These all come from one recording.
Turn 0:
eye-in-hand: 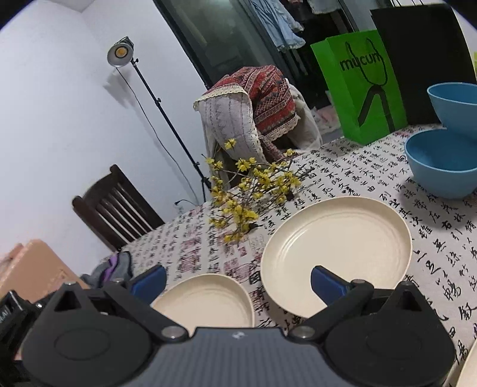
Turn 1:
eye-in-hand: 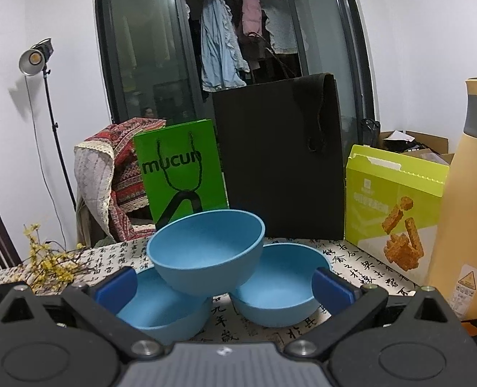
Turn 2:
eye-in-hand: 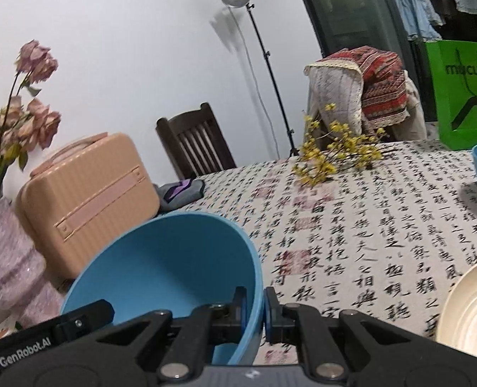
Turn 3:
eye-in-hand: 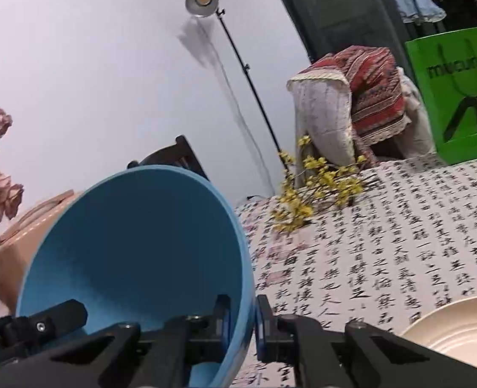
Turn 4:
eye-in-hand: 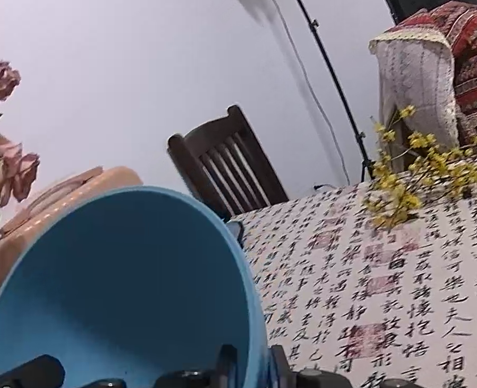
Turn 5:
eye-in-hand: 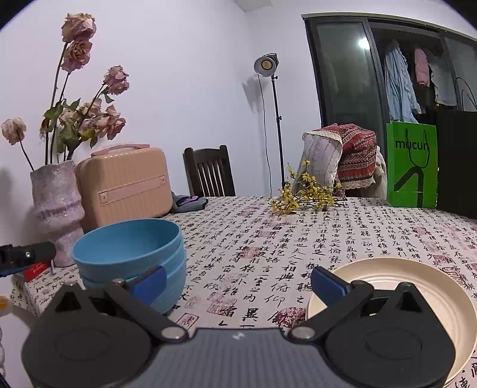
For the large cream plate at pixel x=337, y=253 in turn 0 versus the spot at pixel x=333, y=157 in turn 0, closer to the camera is the large cream plate at pixel x=337, y=253 in turn 0.
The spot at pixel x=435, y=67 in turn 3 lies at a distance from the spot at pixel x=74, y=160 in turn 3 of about 995 millimeters.
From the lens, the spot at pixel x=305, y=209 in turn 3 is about 608 millimeters away.
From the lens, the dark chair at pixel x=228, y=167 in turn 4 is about 1263 millimeters away.
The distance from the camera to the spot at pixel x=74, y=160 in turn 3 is 892 millimeters.
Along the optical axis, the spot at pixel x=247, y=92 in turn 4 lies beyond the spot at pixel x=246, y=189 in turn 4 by 297 millimeters.
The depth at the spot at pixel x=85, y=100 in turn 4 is 900 millimeters.
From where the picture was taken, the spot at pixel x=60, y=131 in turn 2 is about 611 millimeters away.
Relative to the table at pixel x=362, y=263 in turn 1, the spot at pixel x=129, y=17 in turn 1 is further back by 1235 millimeters.
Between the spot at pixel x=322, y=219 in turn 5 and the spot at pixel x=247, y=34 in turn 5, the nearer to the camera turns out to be the spot at pixel x=322, y=219 in turn 5.
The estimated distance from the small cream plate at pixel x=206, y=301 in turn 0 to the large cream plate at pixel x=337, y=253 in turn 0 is 209 millimeters.
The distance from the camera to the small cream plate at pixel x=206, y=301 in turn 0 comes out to 326 millimeters.
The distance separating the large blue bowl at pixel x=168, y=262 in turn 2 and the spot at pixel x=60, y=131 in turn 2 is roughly 660 millimeters.
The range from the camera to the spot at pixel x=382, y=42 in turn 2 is 1614 millimeters.
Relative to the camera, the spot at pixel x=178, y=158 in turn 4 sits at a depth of 1080 millimeters.
